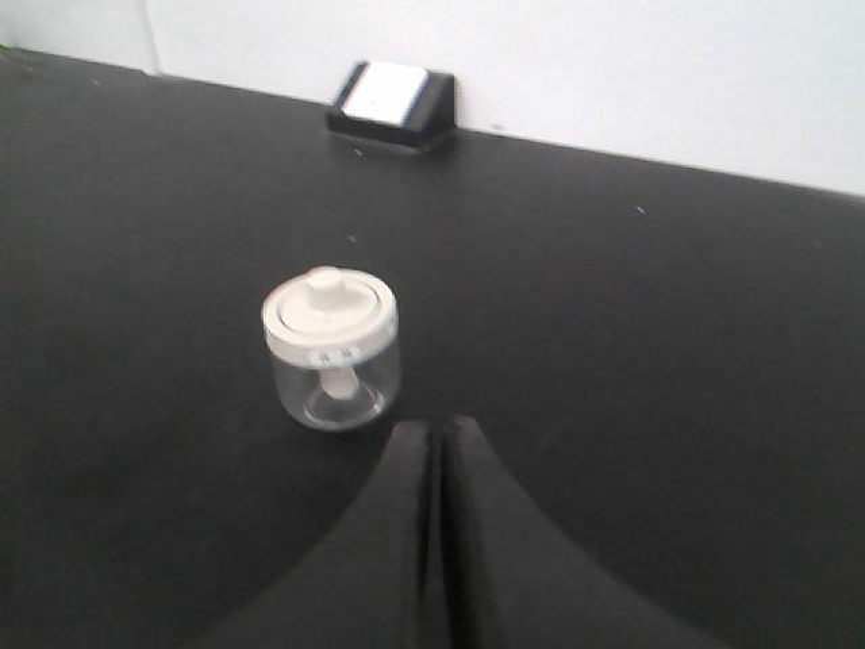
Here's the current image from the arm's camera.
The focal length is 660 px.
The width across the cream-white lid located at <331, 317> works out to 0.081 meters.
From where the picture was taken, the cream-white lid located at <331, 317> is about 0.397 meters away.
